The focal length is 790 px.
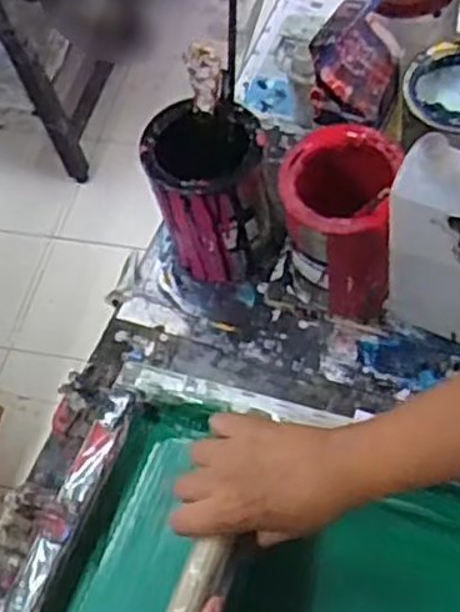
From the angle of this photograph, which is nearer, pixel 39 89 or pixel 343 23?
pixel 343 23

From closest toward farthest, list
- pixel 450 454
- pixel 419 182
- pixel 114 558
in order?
pixel 450 454 → pixel 419 182 → pixel 114 558

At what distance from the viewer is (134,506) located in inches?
27.89

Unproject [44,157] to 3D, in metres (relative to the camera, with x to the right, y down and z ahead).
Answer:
(-0.420, -0.335, 1.937)

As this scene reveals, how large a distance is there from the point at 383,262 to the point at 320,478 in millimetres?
238

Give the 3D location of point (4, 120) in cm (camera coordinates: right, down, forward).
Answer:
(-48.9, -40.2, 187.0)

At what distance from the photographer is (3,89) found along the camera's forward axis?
72.20 inches

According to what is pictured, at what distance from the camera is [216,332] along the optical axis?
2.572 ft

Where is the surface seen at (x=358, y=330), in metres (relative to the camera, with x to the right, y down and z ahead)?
(0.125, 0.024, 0.759)

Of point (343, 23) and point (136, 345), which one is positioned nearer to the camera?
point (343, 23)

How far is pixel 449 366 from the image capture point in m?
0.73

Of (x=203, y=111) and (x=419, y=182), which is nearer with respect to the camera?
(x=419, y=182)

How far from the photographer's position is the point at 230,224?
0.74 m

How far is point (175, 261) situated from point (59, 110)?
3.811 feet

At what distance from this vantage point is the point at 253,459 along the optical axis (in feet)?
1.81

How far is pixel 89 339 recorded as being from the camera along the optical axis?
6.086 feet

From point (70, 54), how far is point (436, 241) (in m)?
1.52

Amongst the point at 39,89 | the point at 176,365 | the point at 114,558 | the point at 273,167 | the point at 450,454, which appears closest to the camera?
the point at 450,454

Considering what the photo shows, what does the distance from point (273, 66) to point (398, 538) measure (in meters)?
0.59

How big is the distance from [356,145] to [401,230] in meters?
0.11

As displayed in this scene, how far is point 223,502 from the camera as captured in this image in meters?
0.55

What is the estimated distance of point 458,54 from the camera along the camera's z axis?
0.73 meters

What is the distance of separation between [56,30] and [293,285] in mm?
1343
